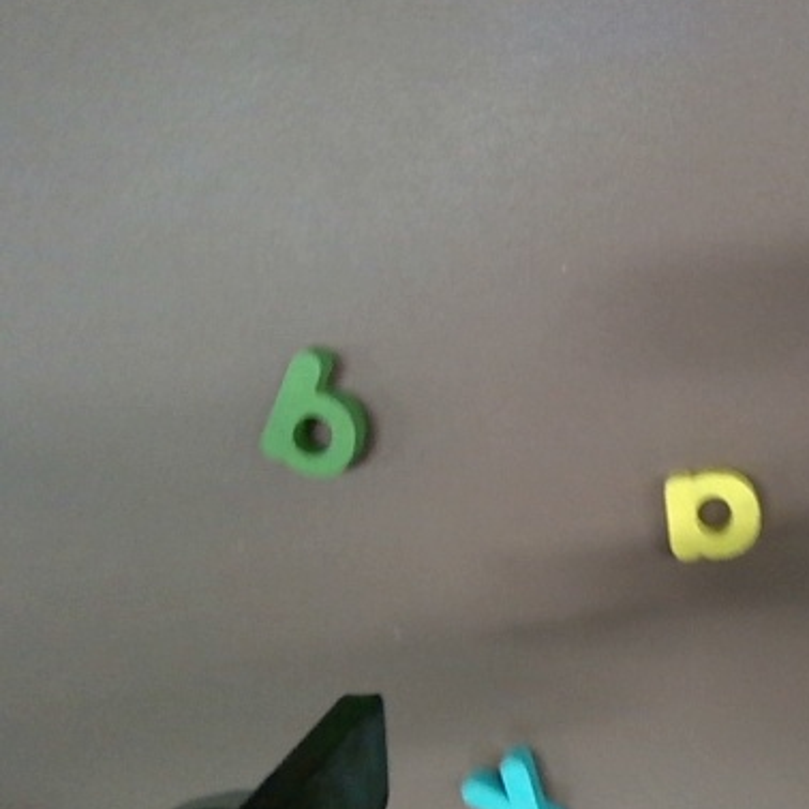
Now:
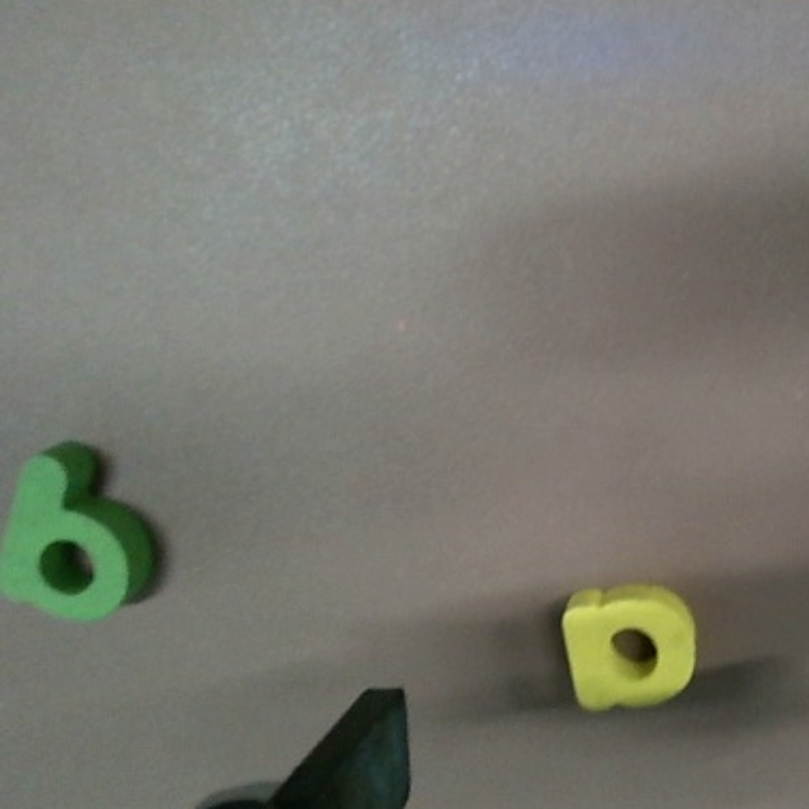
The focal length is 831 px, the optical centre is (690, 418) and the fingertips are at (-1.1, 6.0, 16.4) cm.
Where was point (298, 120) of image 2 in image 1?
[504, 123]
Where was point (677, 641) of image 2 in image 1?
[746, 508]
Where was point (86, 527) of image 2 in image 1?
[330, 407]
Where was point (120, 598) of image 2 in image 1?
[345, 464]
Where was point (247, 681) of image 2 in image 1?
[425, 536]
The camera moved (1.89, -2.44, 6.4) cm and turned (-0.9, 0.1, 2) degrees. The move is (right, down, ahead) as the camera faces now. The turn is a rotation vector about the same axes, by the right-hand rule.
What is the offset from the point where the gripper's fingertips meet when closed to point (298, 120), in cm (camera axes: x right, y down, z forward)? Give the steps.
Same point in image 1: (504, 123)
Lens distortion: small
With the camera's turn undone = (504, 123) rotated by (0.9, -0.1, -2) degrees = (491, 115)
Parallax in x = 491 - 298 = 193 px
Pixels from centre = 491 - 690 = -199 px
Depth = (focal length * move right - pixels from centre * move ahead) / parallax = (831 * 1.89 - (-199) * 6.4) / 193 = (1570.59 - (-1273.6)) / 193 = 2844.19 / 193 = 14.7 cm
Right of the camera = (x - centre x) * depth / focal length = (298 - 690) * 14.7 / 831 = -6.9 cm
Down from the camera = (y - centre y) * depth / focal length = (120 - 418) * 14.7 / 831 = -5.3 cm
From the fingertips = (right, down, depth) - fingertips = (-6.9, -5.3, 14.7) - (-1.1, 6.0, 16.4) = (-5.8, -11.3, -1.7) cm
If I closed now, would that point be between the fingertips? no
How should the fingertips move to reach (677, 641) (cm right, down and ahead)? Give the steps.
Same point in image 1: (746, 508)
Lens distortion: small
With the camera's turn undone = (746, 508) rotated by (0.9, -0.1, -2) degrees = (747, 493)
Parallax in y = 493 - 641 = -148 px
Pixels from centre = 493 - 418 = 75 px
Depth = (focal length * move down - pixels from centre * move ahead) / parallax = (831 * (-2.44) - 75 * 6.4) / (-148) = (-2027.64 - 480) / (-148) = -2507.64 / (-148) = 16.9 cm
Right of the camera = (x - centre x) * depth / focal length = (677 - 690) * 16.9 / 831 = -0.3 cm
Down from the camera = (y - centre y) * depth / focal length = (641 - 418) * 16.9 / 831 = 4.5 cm
From the fingertips = (right, down, depth) - fingertips = (-0.3, 4.5, 16.9) - (-1.1, 6.0, 16.4) = (0.8, -1.5, 0.5) cm
If I closed now, would that point be between the fingertips? maybe
